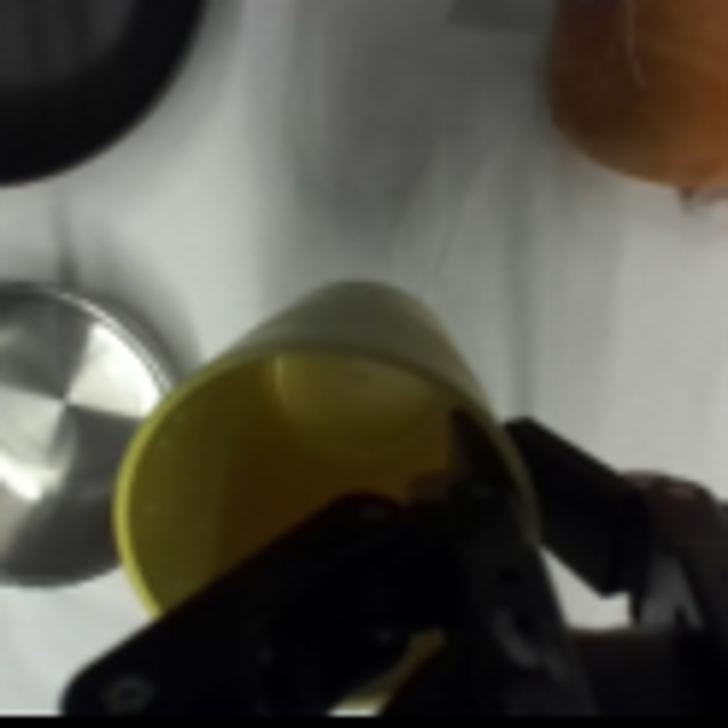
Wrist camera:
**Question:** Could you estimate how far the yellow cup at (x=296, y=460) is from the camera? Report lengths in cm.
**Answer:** 21

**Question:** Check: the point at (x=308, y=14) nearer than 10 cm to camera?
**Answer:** No

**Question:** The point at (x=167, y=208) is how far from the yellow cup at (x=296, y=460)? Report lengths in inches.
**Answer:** 6

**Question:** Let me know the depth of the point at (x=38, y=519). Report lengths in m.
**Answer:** 0.34

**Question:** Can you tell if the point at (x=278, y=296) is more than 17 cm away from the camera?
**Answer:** Yes

